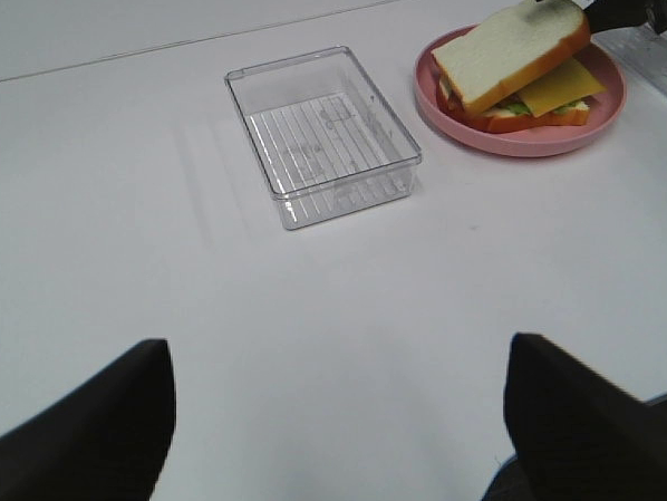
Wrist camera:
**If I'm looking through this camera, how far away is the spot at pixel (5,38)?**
69.3 centimeters

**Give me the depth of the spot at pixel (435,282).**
43.7 centimeters

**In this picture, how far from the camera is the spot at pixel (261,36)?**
68.0 centimeters

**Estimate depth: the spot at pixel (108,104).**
60.0 centimeters

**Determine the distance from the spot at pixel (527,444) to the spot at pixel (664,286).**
38.3 centimeters

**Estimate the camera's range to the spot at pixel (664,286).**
42.7 centimeters

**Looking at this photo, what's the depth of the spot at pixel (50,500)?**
7.3 centimeters

